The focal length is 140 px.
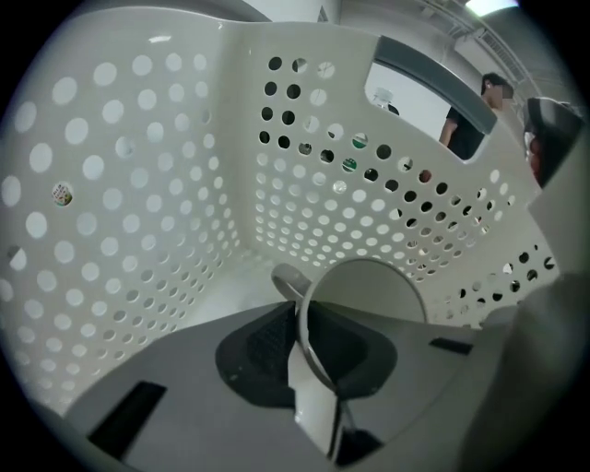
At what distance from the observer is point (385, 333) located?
0.060m

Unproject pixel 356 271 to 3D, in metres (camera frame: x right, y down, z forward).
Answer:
(0.055, 0.034, 0.123)

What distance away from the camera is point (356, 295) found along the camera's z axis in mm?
126

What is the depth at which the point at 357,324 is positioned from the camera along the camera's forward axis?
6.6 cm

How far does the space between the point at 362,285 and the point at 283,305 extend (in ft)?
0.260

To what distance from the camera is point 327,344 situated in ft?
0.246

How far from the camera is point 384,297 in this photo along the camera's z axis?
0.394 feet

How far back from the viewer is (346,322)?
0.071 meters

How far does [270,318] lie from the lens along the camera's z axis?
78 millimetres

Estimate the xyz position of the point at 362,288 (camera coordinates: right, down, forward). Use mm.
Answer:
(64, 51, 125)

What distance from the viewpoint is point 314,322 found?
90mm

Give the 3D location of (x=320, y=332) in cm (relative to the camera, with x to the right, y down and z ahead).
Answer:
(1.6, 6.6, 8.4)

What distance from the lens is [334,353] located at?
0.069m
